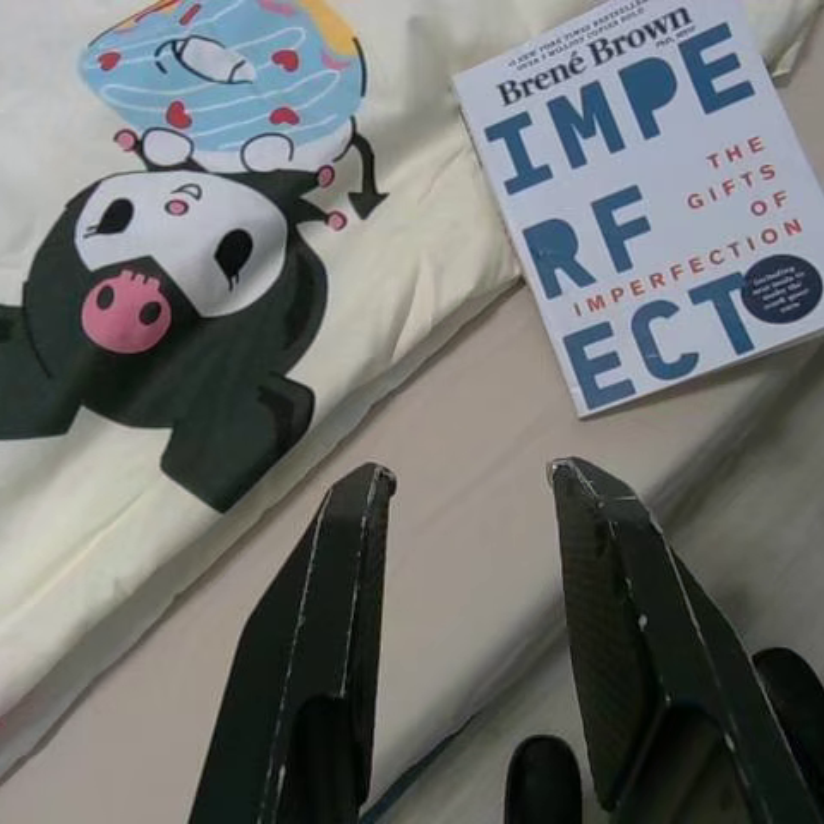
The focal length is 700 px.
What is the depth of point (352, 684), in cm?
6.8
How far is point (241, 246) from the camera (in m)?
0.323
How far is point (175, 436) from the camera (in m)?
0.302
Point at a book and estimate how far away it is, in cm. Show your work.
Pixel: (684, 249)
Endpoints: (516, 243), (794, 135)
Size in pixels = √((794 - 516)² + (243 - 135)²) = 298 px
True size ≈ 14.0 cm
Depth = focal length × true size / size in pixels = 700 × 14.0 / 298 = 32.9 cm
